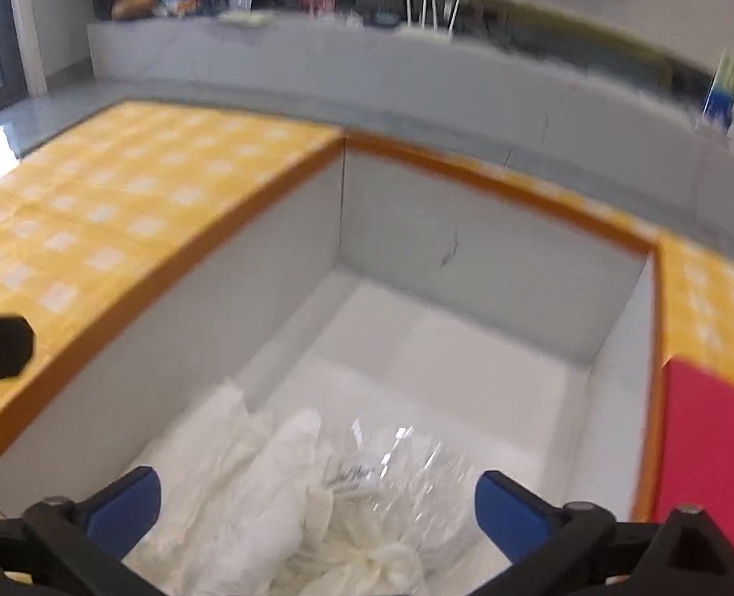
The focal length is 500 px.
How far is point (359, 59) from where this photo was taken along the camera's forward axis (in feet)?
5.103

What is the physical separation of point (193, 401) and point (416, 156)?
0.623 ft

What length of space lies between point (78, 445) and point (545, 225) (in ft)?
0.858

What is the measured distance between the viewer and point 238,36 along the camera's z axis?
5.406 feet

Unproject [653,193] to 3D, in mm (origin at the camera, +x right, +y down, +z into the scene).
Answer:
(918, -354, 1391)

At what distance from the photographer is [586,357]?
30.5cm

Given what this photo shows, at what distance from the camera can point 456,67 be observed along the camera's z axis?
57.12 inches

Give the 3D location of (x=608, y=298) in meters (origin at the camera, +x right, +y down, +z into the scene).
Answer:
(0.143, -0.003, 0.273)

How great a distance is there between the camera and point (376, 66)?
154.7 centimetres

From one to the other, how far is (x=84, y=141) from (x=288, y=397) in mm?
483

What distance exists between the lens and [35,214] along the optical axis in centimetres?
42.0

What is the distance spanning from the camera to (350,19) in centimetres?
159.7

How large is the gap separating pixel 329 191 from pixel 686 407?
239mm

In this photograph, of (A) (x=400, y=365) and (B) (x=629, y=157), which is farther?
(B) (x=629, y=157)

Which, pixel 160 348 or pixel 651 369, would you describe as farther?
pixel 160 348

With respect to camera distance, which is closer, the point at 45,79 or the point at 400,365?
the point at 400,365

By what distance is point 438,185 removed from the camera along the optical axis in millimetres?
291

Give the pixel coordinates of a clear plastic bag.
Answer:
(395, 466)
